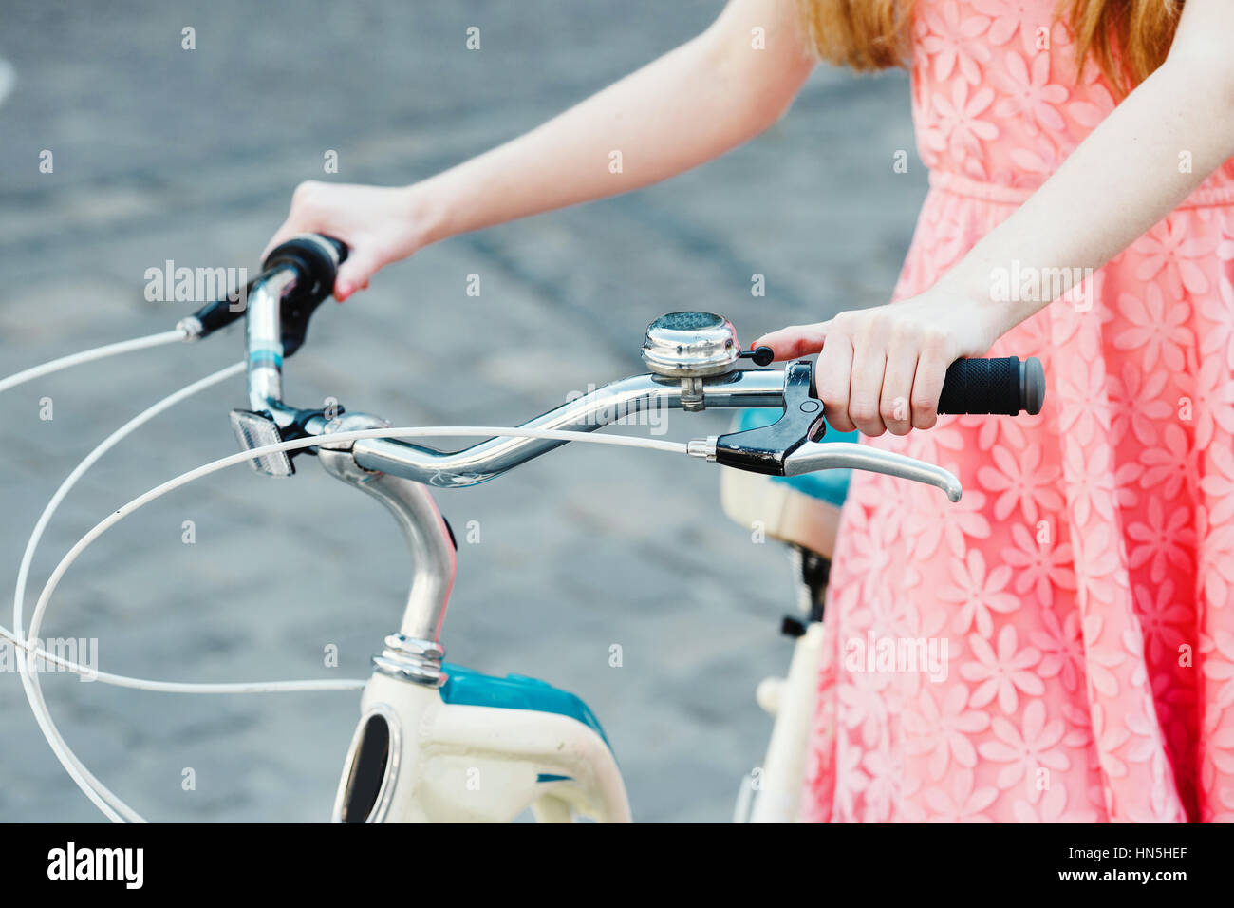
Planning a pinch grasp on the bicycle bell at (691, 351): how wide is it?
About 0.06 m.

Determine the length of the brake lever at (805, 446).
About 0.15 m.

